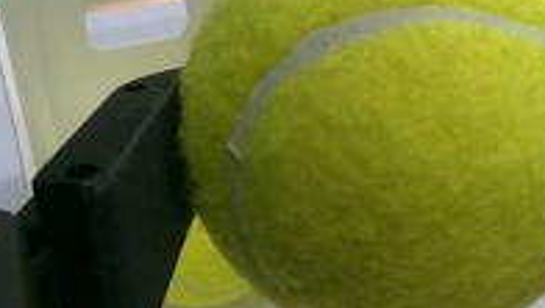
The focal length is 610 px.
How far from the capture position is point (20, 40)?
0.774 feet

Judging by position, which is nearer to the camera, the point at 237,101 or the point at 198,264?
the point at 237,101

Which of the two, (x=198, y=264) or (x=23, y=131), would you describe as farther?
(x=198, y=264)

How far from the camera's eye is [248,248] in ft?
0.30

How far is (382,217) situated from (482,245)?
14 millimetres

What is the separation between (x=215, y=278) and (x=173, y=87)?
0.418 feet

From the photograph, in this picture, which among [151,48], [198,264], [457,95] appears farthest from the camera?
[151,48]

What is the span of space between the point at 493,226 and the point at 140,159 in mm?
49

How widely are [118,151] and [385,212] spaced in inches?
1.43

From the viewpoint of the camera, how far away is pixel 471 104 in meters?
0.07

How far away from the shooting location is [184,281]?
0.717 ft

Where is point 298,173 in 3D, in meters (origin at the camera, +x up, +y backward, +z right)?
(-0.003, -0.080, 0.004)

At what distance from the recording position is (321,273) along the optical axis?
0.276 ft

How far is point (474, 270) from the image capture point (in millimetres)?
80

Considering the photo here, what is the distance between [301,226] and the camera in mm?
82

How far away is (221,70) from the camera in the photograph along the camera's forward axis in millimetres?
89

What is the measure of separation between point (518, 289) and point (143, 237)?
54 mm

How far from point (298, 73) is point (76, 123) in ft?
0.71

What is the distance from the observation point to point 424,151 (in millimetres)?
75

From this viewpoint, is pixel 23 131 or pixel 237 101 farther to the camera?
pixel 23 131

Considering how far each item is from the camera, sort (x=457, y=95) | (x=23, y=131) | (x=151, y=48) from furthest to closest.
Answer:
1. (x=151, y=48)
2. (x=23, y=131)
3. (x=457, y=95)

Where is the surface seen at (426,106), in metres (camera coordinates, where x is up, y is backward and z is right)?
(0.006, -0.074, 0.019)

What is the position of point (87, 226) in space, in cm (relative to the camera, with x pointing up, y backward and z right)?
(-0.9, -7.8, -2.2)
